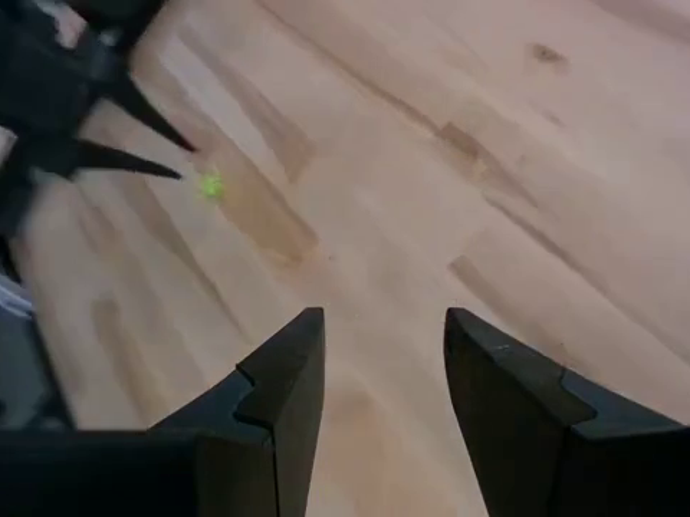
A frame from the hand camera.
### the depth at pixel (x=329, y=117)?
335 millimetres

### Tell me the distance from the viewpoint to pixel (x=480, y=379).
86 millimetres

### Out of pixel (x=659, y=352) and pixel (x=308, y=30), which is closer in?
pixel (x=659, y=352)

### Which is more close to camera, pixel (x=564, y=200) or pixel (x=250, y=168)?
pixel (x=564, y=200)

